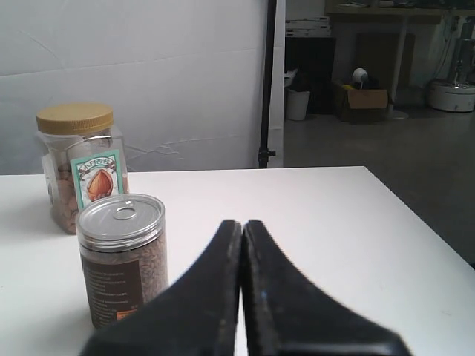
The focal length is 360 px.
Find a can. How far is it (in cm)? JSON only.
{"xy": [120, 256], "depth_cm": 30.3}
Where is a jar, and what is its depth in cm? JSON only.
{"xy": [78, 164], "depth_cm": 47.6}
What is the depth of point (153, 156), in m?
0.980
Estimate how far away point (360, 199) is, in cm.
61.8
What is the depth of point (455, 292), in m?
0.420
